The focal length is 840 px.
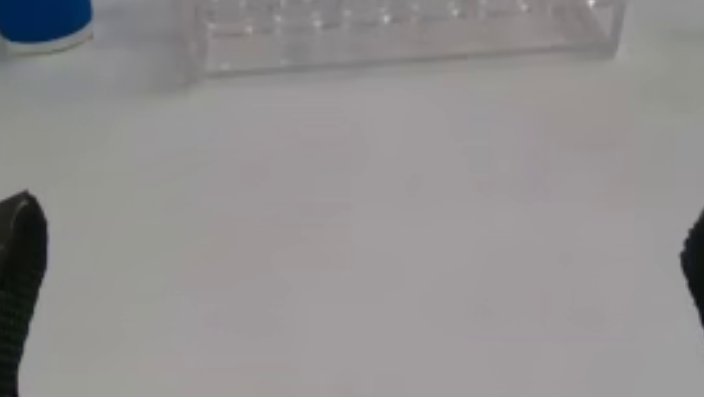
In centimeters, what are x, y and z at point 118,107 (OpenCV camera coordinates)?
(-12.7, -4.9, 44.9)

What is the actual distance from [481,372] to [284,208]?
122 millimetres

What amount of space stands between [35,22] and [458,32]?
246 millimetres

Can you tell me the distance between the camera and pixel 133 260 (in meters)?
0.349

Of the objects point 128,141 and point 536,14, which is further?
point 536,14

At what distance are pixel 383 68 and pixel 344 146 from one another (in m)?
0.077

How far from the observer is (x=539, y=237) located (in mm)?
354

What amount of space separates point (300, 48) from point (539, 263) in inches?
7.83

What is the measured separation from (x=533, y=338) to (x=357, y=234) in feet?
0.291

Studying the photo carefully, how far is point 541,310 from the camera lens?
32.0 cm

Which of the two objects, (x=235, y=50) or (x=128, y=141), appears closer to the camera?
(x=128, y=141)

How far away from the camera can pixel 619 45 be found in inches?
18.96

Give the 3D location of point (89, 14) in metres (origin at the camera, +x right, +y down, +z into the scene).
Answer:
(-0.162, -0.113, 0.513)

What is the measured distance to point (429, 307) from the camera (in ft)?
1.058

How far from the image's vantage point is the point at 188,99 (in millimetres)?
454

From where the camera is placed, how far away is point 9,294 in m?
0.102

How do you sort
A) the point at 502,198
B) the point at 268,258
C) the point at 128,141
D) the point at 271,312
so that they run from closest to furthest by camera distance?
the point at 271,312
the point at 268,258
the point at 502,198
the point at 128,141

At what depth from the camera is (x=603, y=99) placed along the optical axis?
1.439ft

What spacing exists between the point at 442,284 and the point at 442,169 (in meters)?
0.078

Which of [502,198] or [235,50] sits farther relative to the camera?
[235,50]

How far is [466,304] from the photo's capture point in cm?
32.3

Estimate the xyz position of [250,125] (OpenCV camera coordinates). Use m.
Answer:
(-0.052, -0.037, 0.430)

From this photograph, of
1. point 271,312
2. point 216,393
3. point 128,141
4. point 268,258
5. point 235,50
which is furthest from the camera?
point 235,50
